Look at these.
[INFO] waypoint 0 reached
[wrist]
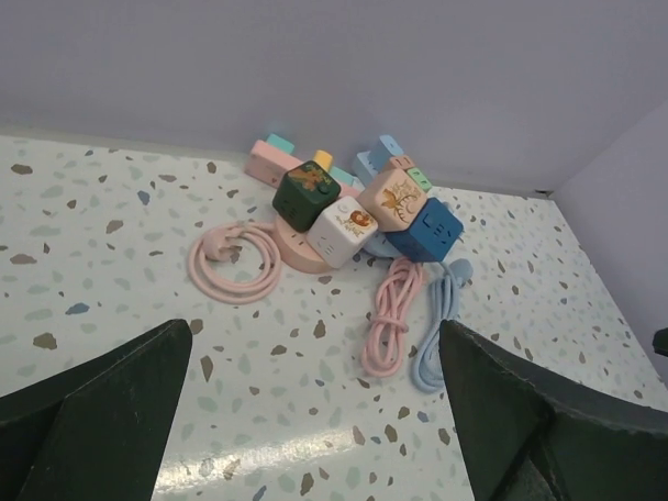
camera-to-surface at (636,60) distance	26.1 inches
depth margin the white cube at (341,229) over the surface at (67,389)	15.5 inches
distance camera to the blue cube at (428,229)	20.1 inches
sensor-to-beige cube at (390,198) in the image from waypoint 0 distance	19.5 inches
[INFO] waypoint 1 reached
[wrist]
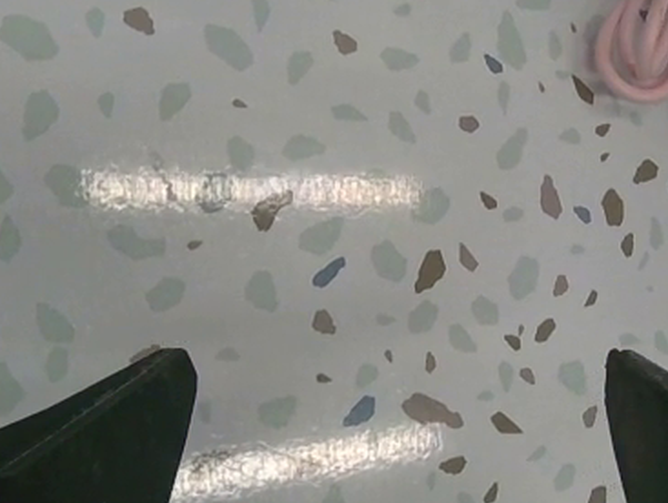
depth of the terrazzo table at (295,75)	11.2 inches
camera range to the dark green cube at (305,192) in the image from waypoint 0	19.3 inches
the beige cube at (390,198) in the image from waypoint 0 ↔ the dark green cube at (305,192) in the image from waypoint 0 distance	3.8 inches
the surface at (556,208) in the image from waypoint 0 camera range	35.5 inches
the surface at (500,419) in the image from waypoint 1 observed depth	12.4 inches
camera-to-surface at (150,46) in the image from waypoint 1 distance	10.4 inches
